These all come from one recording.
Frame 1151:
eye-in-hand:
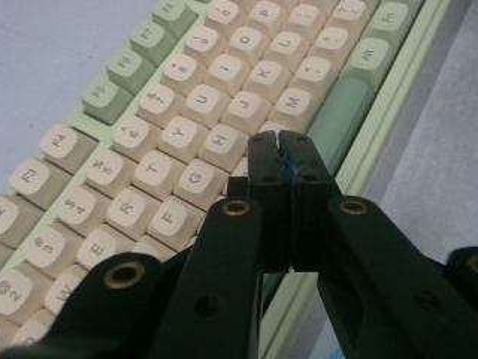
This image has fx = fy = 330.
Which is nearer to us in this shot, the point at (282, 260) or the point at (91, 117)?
the point at (282, 260)
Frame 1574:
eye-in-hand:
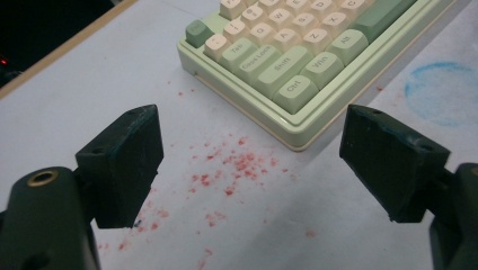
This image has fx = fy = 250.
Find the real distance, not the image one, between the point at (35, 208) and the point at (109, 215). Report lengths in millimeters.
about 21 millimeters
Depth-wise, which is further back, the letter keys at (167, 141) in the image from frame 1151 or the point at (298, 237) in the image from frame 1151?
the letter keys at (167, 141) in the image from frame 1151
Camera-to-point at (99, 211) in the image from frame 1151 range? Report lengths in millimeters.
about 174 millimeters
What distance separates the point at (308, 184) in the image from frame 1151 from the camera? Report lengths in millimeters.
about 87 millimeters
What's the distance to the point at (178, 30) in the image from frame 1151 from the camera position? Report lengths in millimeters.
about 214 millimeters
